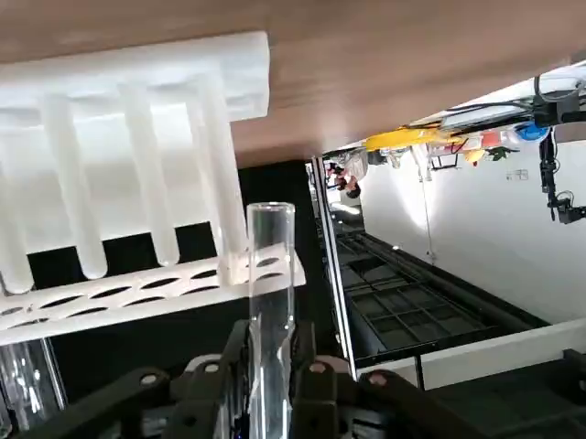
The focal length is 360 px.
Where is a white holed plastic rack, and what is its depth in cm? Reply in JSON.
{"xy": [116, 148], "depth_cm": 17.3}
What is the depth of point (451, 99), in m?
0.375
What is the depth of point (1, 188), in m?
0.141
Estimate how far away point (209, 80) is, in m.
0.132
